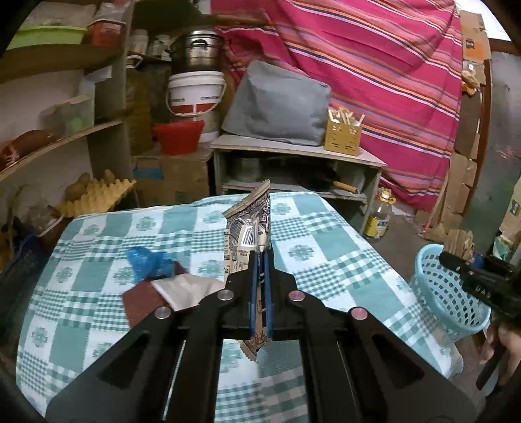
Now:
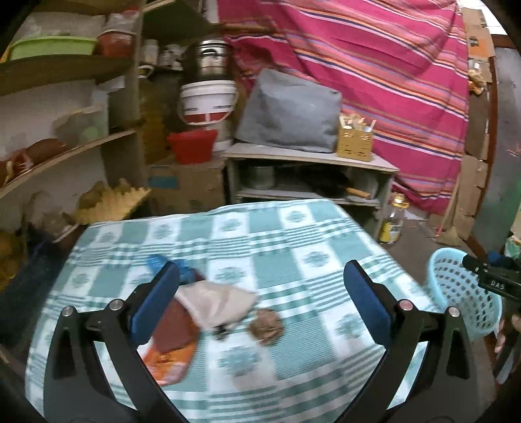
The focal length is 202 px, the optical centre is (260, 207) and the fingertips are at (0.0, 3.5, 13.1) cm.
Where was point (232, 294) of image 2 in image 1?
[214, 288]
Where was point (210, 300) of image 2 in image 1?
[191, 294]
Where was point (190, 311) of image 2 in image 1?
[172, 305]
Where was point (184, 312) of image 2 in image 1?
[165, 306]
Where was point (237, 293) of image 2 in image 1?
[218, 286]
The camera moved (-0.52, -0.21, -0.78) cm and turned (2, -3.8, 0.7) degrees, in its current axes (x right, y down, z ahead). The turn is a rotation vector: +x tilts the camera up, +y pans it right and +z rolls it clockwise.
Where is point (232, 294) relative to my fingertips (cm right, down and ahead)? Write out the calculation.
Match in image 1: (214, 288)
Lens distortion: small
Without the rotation = (214, 288) rotated by (-2, 3.8, -0.7) degrees = (228, 296)
Disparity in x = 228 - 232 = -4 px, too small to triangulate
Depth by eye ≈ 26.0 cm
Right of the camera ≈ -3.9 cm
Down from the camera ≈ 12.2 cm
Offset = (right, down, depth) - fingertips = (-3.9, 12.2, 26.0) - (0.0, 3.5, 13.1) = (-3.9, 8.7, 12.9) cm
If I closed now, would that point be between the fingertips? no
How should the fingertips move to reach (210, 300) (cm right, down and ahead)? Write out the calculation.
Match in image 1: (191, 294)
Lens distortion: too large to triangulate
Depth by eye ≈ 24.1 cm
Right of the camera ≈ -6.6 cm
Down from the camera ≈ 12.4 cm
Offset = (right, down, depth) - fingertips = (-6.6, 12.4, 24.1) - (0.0, 3.5, 13.1) = (-6.6, 8.9, 11.0) cm
If I closed now, would that point be between the fingertips? no
